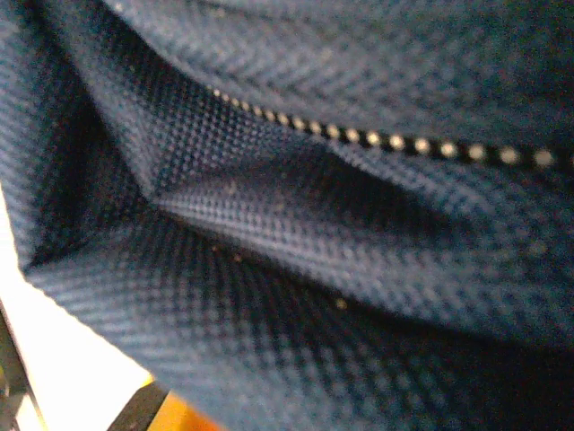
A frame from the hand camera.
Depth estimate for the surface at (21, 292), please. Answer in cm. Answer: Close to 22.5 centimeters.
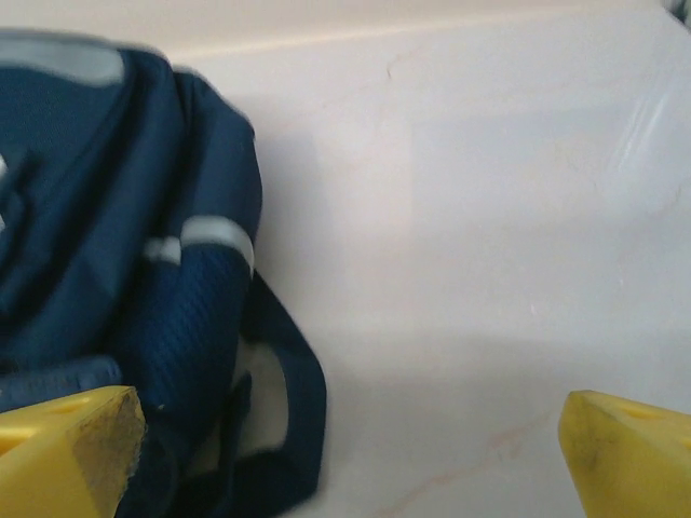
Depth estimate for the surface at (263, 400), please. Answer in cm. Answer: Close to 18.1 centimeters.
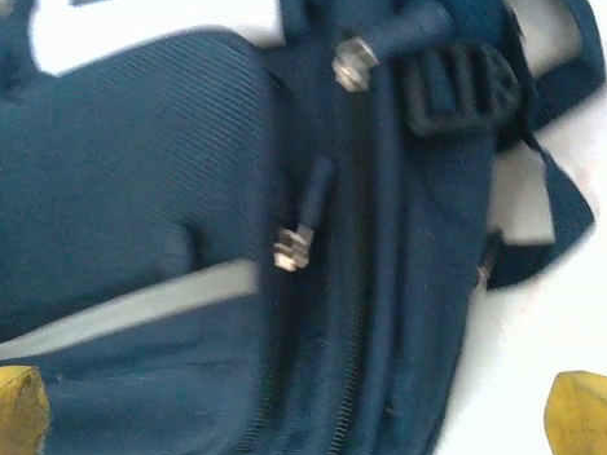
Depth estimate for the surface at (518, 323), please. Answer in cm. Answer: Close to 21.5 centimeters.
